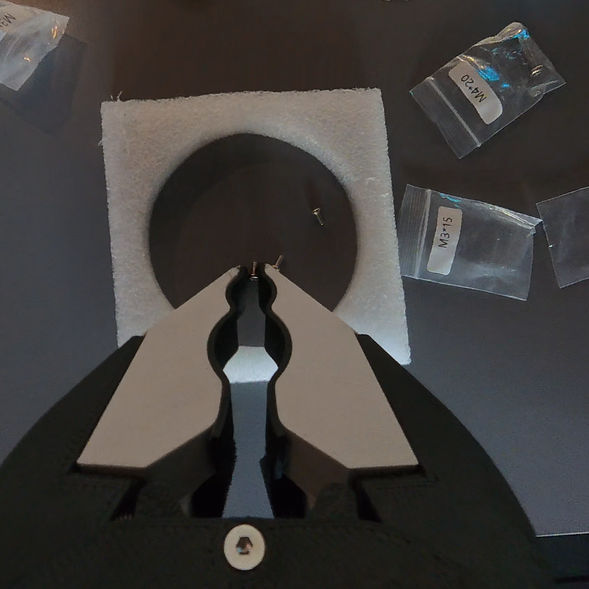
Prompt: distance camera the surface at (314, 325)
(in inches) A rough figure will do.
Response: approximately 4 inches

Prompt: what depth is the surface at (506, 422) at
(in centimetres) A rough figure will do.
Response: approximately 17 centimetres

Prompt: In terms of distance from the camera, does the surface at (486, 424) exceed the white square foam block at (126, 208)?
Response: yes

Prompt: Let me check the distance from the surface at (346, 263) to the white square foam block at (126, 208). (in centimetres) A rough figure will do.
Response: approximately 10 centimetres

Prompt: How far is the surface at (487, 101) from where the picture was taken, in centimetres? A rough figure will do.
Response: approximately 17 centimetres

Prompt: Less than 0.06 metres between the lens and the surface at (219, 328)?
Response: no

